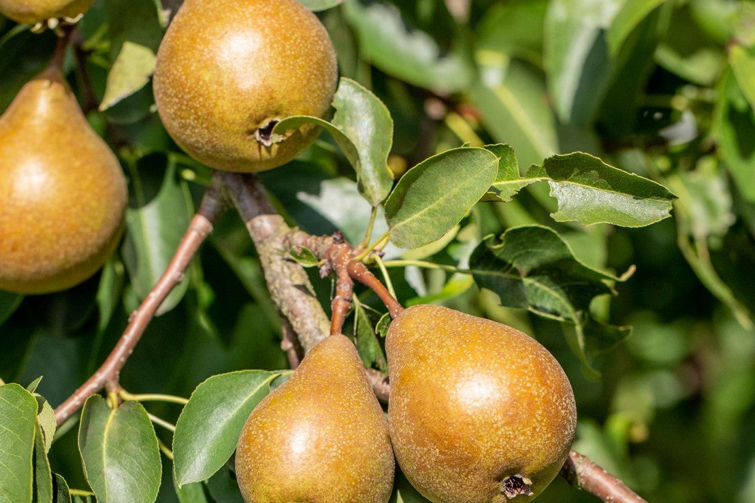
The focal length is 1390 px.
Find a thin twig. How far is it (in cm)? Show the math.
Location: (147, 306)
Edge pixels: (61, 424), (220, 196)
Size in pixels = √((220 - 61)² + (424 - 196)²) = 278 px
Actual size ≈ 10.9 cm
Depth = focal length × actual size / size in pixels = 1390 × 10.9 / 278 = 54.5 cm
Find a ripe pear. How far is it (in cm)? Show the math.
Location: (37, 193)
Edge pixels: (18, 291), (59, 71)
Size in pixels = √((59 - 18)² + (291 - 71)²) = 224 px
Actual size ≈ 9.0 cm
Depth = focal length × actual size / size in pixels = 1390 × 9.0 / 224 = 55.8 cm
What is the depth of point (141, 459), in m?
0.486
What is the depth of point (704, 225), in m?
0.711
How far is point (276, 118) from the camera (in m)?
0.508
